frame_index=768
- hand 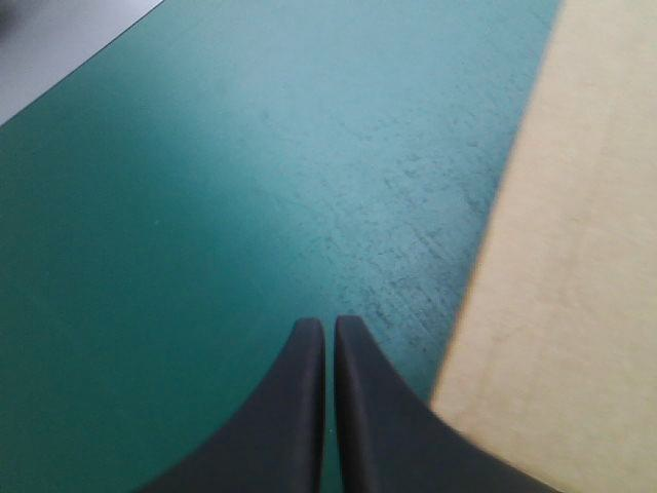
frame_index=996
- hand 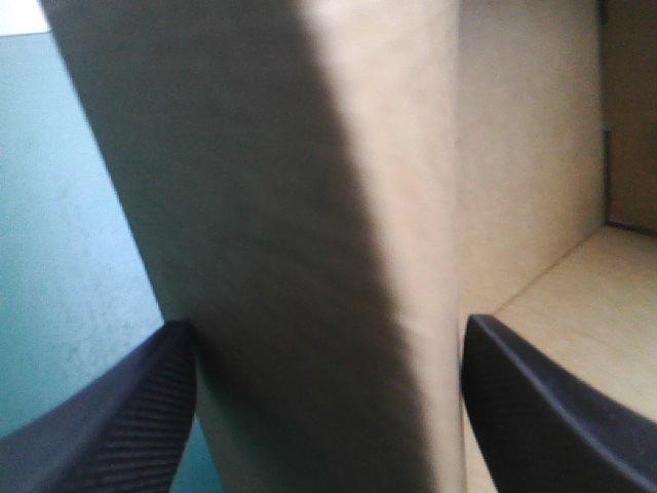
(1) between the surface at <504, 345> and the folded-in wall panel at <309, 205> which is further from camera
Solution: the surface at <504, 345>
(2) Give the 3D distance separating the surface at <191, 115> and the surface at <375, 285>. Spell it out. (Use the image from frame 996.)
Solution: four centimetres
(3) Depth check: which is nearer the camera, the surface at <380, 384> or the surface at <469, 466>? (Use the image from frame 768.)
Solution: the surface at <469, 466>
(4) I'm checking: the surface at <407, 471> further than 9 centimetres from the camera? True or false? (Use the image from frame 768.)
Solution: false
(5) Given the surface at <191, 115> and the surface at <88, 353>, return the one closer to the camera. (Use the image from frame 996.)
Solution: the surface at <191, 115>
